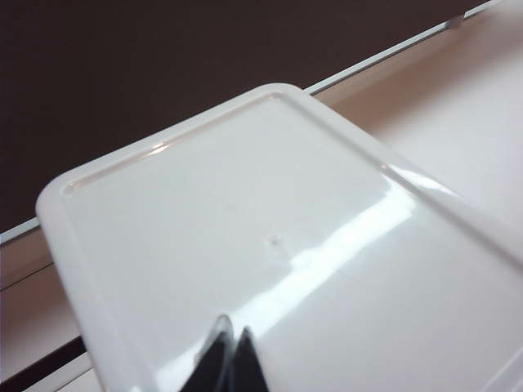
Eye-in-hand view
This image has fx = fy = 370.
The lateral shift required before the jaws line up with the lid is 0.007 meters to the right.
Only counting the approach direction, the lid is forward of the fingertip plane by 0.050 meters.
